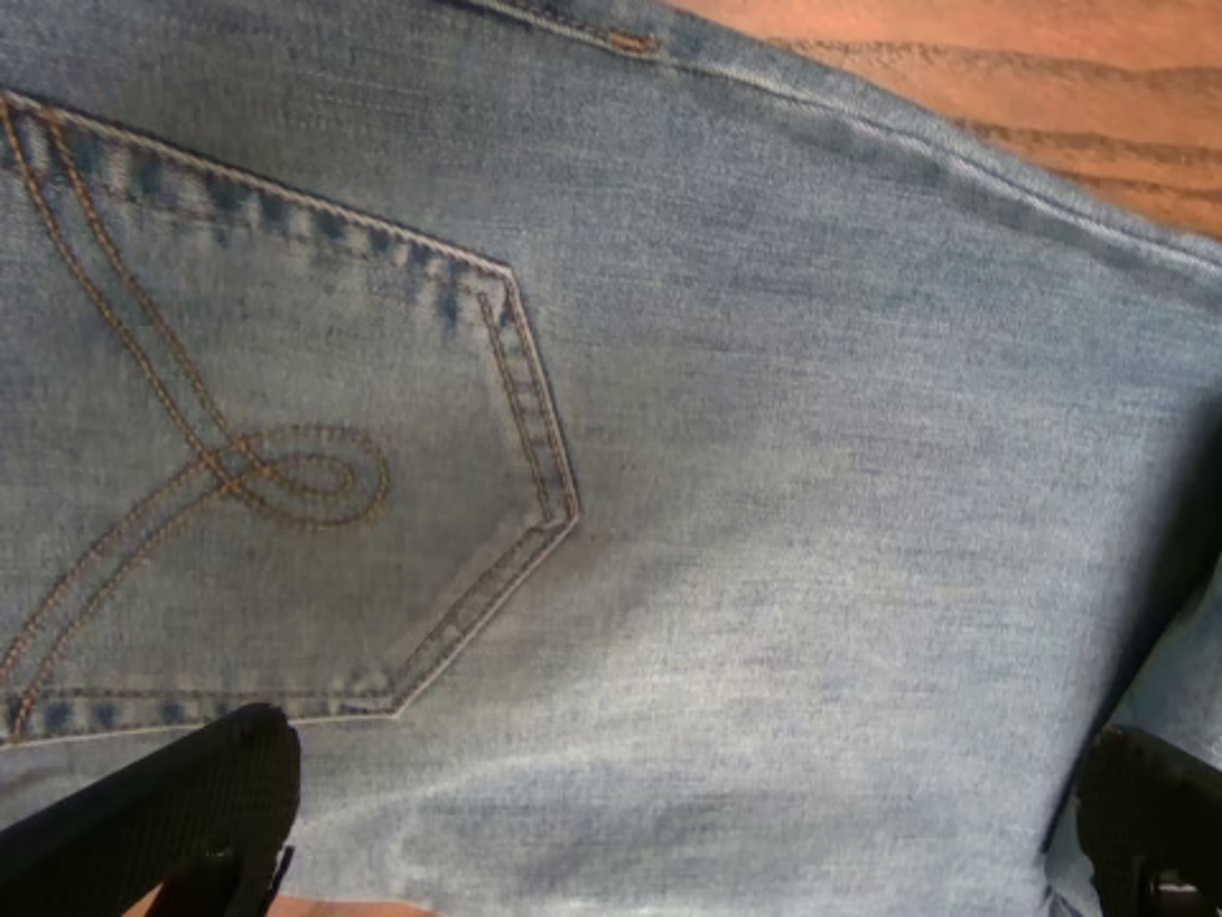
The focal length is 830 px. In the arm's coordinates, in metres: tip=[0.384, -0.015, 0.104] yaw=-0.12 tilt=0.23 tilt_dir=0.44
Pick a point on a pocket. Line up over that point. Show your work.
Pocket: pixel (225, 480)
Where the gripper would land: (602, 448)
Offset right in the picture ≈ -0.085 m
Offset up in the picture ≈ -0.003 m
Picture right, in the arm's axes = (cos(yaw), sin(yaw)) = (cos(-0.12), sin(-0.12)) = (0.993, -0.120)
Picture up, in the arm's axes = (-sin(yaw), cos(yaw)) = (0.120, 0.993)
Move = offset right * picture right + offset up * picture up = -0.085 * (0.993, -0.120) + (-0.003) * (0.120, 0.993) = (-0.085, 0.007) m
Goal = tip + move = (0.384, -0.015) + (-0.085, 0.007) = (0.299, -0.008) m
Distance to move = sqrt((-0.085)^2 + 0.007^2) = 0.085 m
Lined up before the move (within 0.02 m)? 0.085 >= 0.02, so no
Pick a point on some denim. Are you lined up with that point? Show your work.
Denim: pixel (525, 396)
Where the gripper would land: (602, 448)
Offset right in the picture ≈ -0.018 m
Offset up in the picture ≈ 0.014 m
Picture right, in the arm's axes = (cos(yaw), sin(yaw)) = (cos(-0.12), sin(-0.12)) = (0.993, -0.120)
Picture up, in the arm's axes = (-sin(yaw), cos(yaw)) = (0.120, 0.993)
Move = offset right * picture right + offset up * picture up = -0.018 * (0.993, -0.120) + 0.014 * (0.120, 0.993) = (-0.016, 0.016) m
Goal = tip + move = (0.384, -0.015) + (-0.016, 0.016) = (0.368, 0.001) m
Distance to move = sqrt((-0.016)^2 + 0.016^2) = 0.023 m
Lined up (within 0.02 m)? 0.023 >= 0.02, so no
